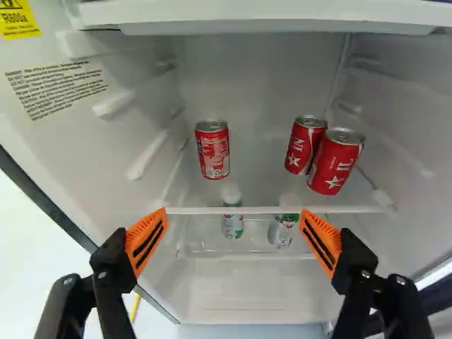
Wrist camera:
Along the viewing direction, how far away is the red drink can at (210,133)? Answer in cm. 27.1
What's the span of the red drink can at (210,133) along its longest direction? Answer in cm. 10.8
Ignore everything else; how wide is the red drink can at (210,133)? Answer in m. 0.055
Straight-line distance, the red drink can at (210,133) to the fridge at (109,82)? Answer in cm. 13.9
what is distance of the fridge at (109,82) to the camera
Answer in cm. 18.3
